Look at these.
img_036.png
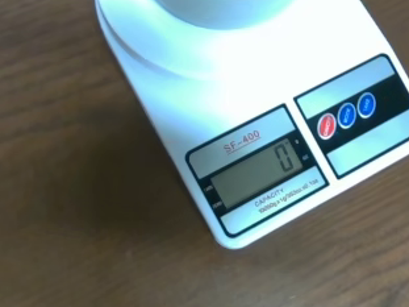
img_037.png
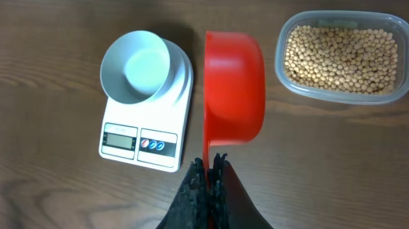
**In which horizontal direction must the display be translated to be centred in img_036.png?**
left

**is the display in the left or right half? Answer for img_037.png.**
left

